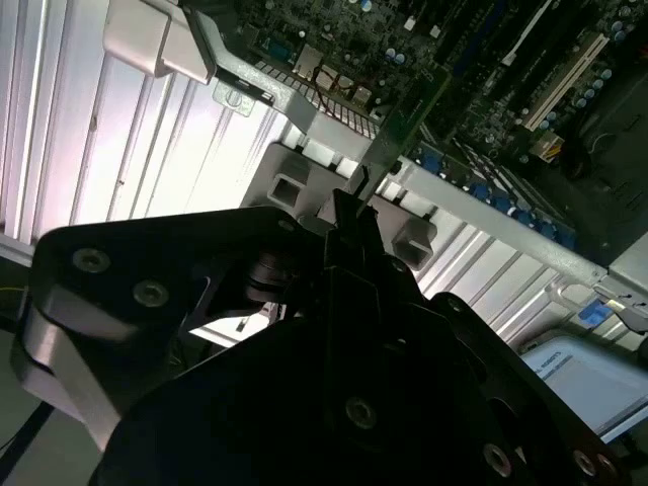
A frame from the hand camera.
- depth order the spot at pixel <494, 106> vs the spot at pixel <66, 248> - farther: the spot at pixel <494, 106>
- viewer distance to the spot at pixel <374, 303>: 93 millimeters
- the spot at pixel <330, 134> depth (from camera): 230 millimeters
- depth to the spot at pixel <295, 68>: 326 millimeters
- depth at the spot at pixel <182, 314>: 72 millimeters
- the spot at pixel <598, 450> z distance from camera: 85 millimeters
